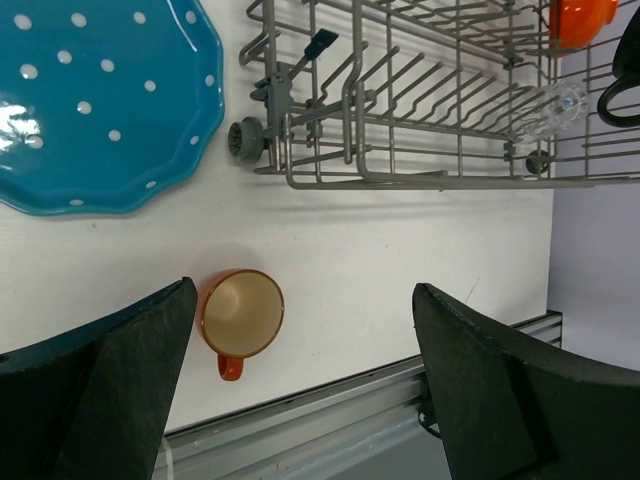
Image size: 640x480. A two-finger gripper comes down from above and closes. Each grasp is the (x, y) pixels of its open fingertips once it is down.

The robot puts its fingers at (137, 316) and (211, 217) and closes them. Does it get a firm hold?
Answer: No

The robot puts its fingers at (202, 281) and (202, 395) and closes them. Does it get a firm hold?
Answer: No

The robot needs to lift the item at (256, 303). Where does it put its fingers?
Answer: [[195, 353], [251, 256]]

